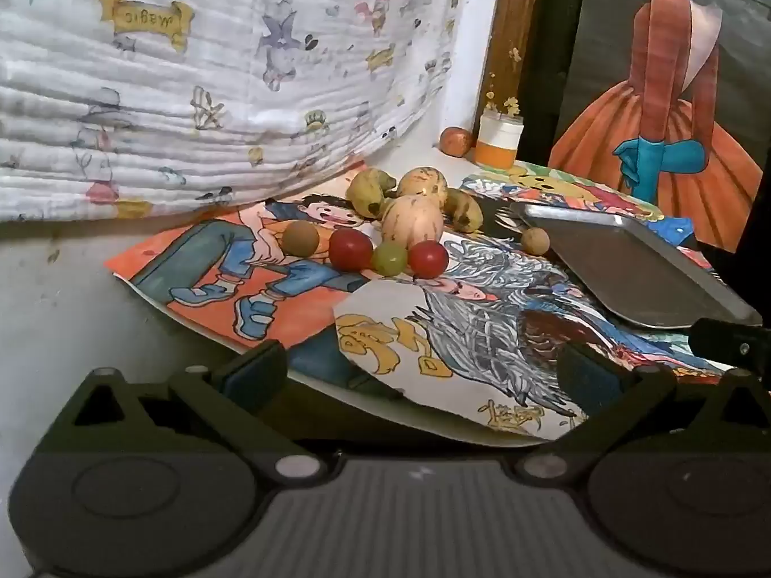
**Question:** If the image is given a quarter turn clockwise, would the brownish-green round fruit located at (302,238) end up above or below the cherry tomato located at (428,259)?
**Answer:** above

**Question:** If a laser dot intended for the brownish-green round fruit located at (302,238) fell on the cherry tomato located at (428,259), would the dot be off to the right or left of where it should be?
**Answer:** right

